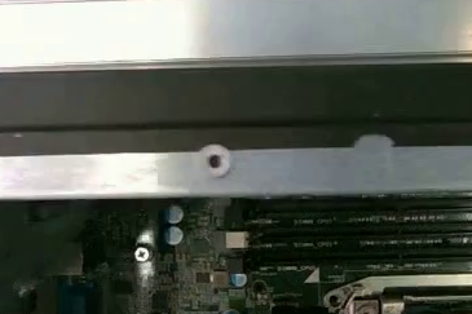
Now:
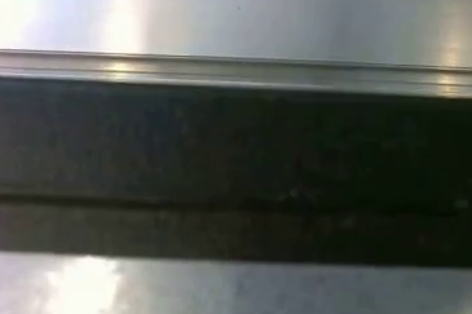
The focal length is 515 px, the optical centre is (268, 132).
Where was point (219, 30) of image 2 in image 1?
[372, 30]
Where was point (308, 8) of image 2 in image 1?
[447, 7]
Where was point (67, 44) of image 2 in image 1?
[246, 49]
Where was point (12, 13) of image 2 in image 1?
[198, 26]
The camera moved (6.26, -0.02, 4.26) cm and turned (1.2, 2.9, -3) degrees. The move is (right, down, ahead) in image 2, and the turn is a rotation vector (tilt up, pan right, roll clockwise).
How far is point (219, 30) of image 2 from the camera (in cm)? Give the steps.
In image 1: (372, 30)
Lens distortion: small
Corrected for the turn = (372, 30) rotated by (-1.2, -2.9, 3) degrees = (350, 47)
Disparity in x = 350 − 219 = 131 px
Pixels from centre = 350 − 268 = 82 px
Depth = (focal length × move right − pixels from centre × move ahead) / disparity = (515 × 6.26 − 82 × 4.26) / 131 = (3223.9 − 349.32) / 131 = 2874.58 / 131 = 21.9 cm
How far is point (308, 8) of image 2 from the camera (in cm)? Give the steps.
In image 1: (447, 7)
Lens distortion: small
Corrected for the turn = (447, 7) rotated by (-1.2, -2.9, 3) degrees = (423, 29)
Disparity in x = 423 − 308 = 115 px
Pixels from centre = 423 − 268 = 155 px
Depth = (focal length × move right − pixels from centre × move ahead) / disparity = (515 × 6.26 − 155 × 4.26) / 115 = (3223.9 − 660.3) / 115 = 2563.6 / 115 = 22.3 cm
